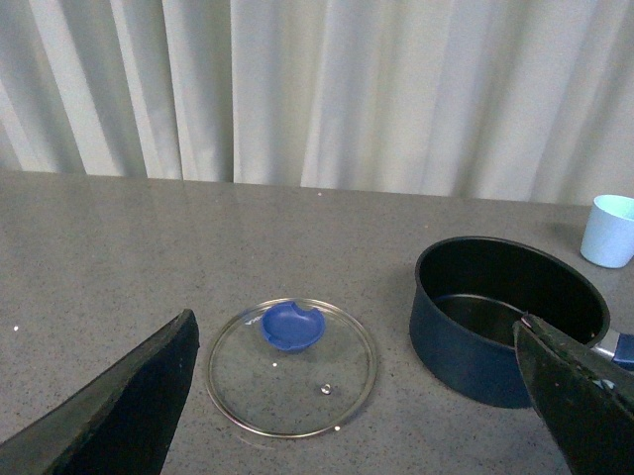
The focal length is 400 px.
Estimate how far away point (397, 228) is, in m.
0.628
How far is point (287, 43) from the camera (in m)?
0.622
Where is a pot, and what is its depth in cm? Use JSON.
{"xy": [504, 318], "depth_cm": 44.9}
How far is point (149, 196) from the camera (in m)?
0.713
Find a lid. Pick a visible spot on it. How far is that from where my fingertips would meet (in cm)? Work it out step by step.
Where the fingertips would meet: pixel (350, 326), depth: about 10.2 cm
Lid: pixel (293, 364), depth: about 38.9 cm
Ahead = object depth - fingertip depth = 38.9 - 10.2 = 28.7 cm
Right of the fingertips: about -3.1 cm
Down from the fingertips: about 9.8 cm
Straight-line distance = sqrt(ahead^2 + right^2 + down^2) = sqrt(28.7^2 + (-3.1)^2 + 9.8^2) = 30.5 cm
